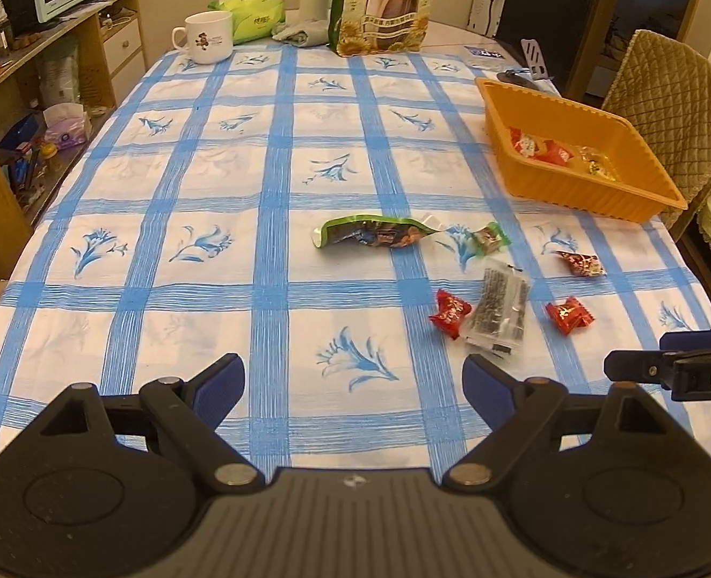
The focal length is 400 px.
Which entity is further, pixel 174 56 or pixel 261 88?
pixel 174 56

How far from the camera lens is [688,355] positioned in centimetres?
16.1

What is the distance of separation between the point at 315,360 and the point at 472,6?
1.390 m

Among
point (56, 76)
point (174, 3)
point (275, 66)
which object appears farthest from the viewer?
point (174, 3)

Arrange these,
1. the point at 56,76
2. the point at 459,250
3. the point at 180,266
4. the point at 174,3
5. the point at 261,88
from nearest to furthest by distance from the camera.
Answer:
1. the point at 180,266
2. the point at 459,250
3. the point at 261,88
4. the point at 56,76
5. the point at 174,3

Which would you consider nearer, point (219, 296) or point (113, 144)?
point (219, 296)

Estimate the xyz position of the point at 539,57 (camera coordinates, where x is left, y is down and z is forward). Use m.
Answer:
(-0.350, -0.431, 0.605)

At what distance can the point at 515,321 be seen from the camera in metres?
0.297

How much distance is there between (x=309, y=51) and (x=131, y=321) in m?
0.582

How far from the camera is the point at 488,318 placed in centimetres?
30.1

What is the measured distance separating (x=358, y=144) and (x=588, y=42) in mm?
2810

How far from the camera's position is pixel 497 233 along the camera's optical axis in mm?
368

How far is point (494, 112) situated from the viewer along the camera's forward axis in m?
0.420

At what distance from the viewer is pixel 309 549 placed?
0.046 metres

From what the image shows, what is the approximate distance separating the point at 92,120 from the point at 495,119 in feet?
3.931

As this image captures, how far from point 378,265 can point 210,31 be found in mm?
521

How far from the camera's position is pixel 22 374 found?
0.241 meters

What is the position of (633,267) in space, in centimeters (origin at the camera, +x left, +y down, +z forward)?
(-32.0, -1.9, 38.1)

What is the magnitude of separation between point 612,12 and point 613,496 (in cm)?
314.9

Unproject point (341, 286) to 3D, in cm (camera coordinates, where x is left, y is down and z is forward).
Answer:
(1.1, -0.2, 33.1)

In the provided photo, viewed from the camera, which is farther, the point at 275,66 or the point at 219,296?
the point at 275,66

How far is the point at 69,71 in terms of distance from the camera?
2.870 feet

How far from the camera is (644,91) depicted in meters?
0.748
